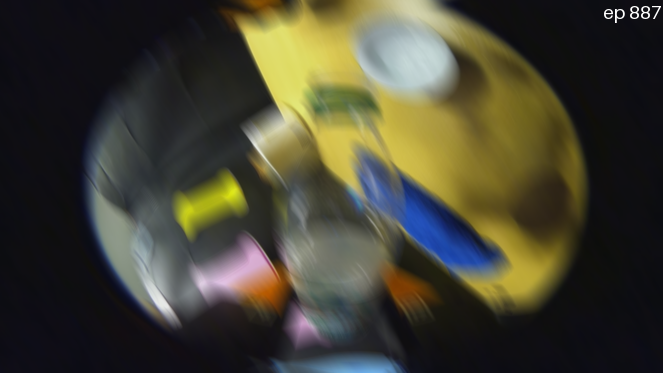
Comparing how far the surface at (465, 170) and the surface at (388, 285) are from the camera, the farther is the surface at (465, 170).
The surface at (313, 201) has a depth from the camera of 7.2 cm.
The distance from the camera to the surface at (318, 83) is 7.2 cm.
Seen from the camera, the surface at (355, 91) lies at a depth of 6.9 cm.
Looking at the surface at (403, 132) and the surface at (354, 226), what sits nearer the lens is the surface at (354, 226).
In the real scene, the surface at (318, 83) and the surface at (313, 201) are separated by 7.1 cm, point to point.
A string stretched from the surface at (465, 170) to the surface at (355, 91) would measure 20.2 cm.
